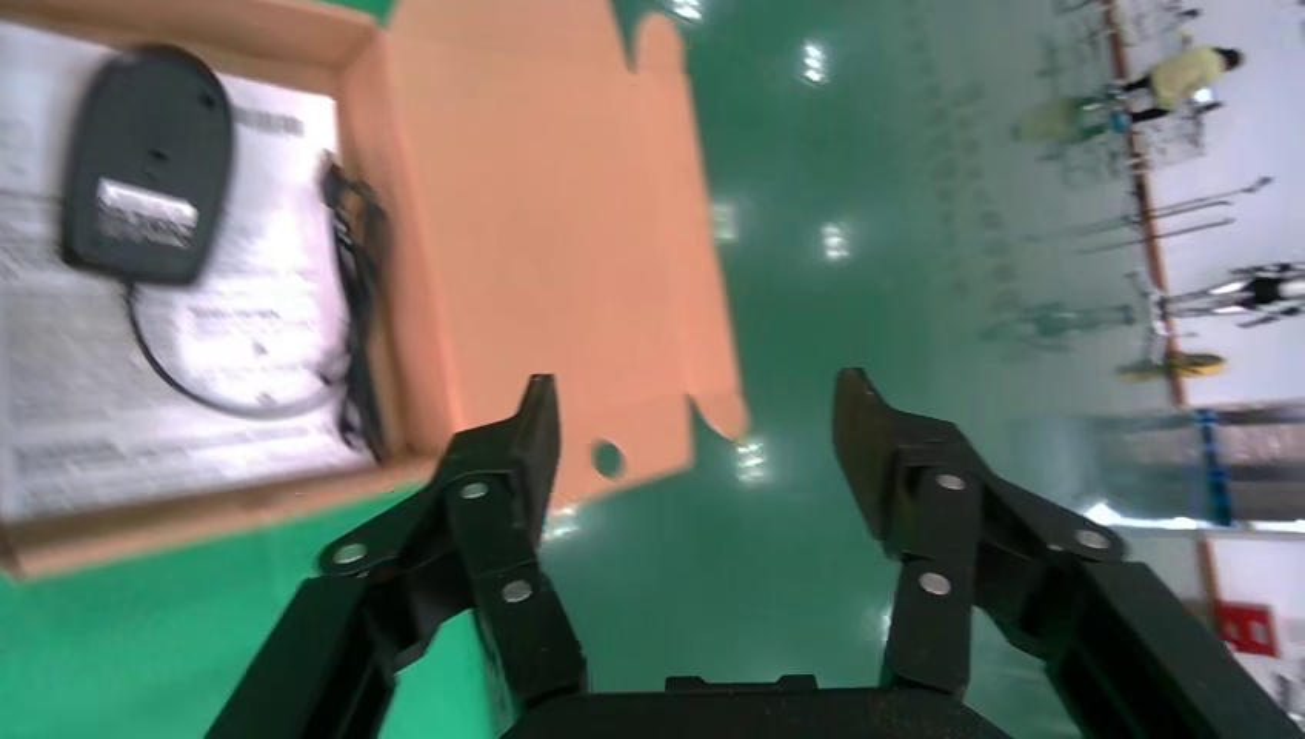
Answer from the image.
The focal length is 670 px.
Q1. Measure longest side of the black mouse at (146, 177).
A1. It measures roughly 11.8 cm.

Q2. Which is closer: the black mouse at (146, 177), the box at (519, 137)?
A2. Pretty sure it's the black mouse.

